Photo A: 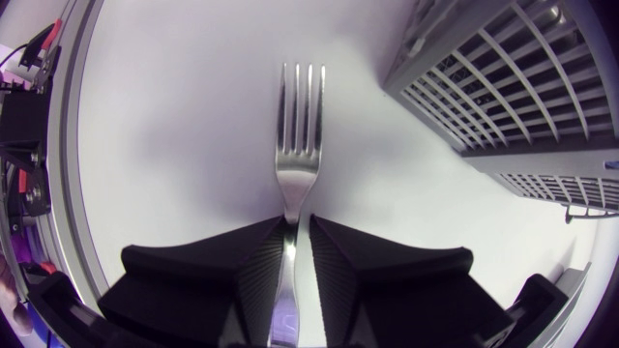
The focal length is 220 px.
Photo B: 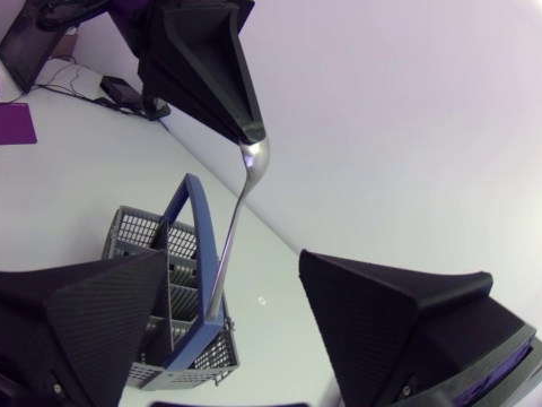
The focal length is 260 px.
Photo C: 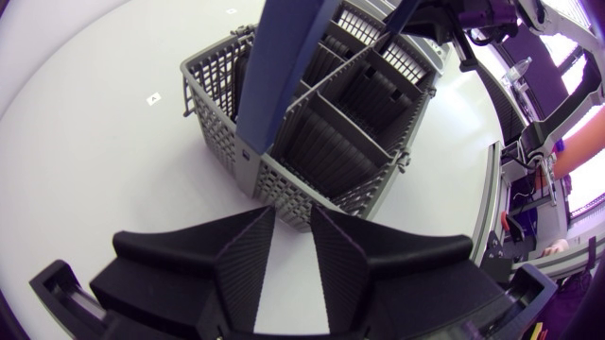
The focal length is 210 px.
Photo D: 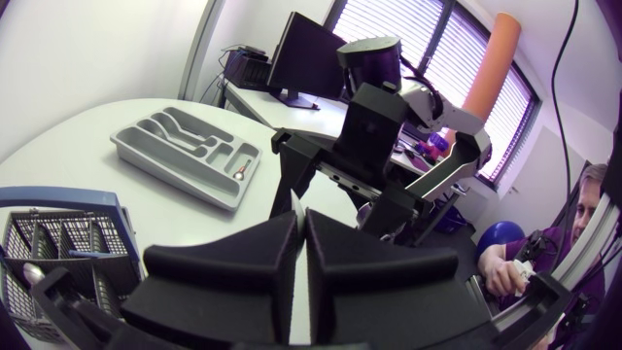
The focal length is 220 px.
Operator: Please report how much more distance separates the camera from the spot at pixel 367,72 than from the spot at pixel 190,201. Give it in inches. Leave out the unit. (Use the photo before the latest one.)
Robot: 1.4
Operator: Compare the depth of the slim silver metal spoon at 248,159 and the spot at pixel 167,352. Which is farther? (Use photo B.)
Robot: spot at pixel 167,352
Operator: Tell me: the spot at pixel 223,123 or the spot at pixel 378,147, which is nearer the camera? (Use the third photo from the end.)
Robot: spot at pixel 223,123
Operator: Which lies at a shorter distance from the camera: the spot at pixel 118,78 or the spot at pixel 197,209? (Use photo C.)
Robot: spot at pixel 197,209
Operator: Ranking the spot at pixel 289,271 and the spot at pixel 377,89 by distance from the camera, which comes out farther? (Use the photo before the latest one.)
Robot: spot at pixel 377,89
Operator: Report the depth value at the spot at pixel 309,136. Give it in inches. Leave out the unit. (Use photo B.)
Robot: 28.1
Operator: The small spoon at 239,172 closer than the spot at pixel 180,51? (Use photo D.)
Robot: yes
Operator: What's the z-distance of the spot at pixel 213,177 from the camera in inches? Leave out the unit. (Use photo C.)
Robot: 8.3
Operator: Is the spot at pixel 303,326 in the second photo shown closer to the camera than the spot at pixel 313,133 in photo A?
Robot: no
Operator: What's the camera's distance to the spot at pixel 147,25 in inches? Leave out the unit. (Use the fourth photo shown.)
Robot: 23.9
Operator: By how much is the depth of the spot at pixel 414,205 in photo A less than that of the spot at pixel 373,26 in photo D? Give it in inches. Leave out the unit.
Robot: 71.0
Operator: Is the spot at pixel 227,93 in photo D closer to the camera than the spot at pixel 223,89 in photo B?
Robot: no
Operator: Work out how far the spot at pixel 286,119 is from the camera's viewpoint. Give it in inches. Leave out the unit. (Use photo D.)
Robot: 44.2
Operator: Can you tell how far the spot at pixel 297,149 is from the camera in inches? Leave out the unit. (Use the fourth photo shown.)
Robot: 7.3
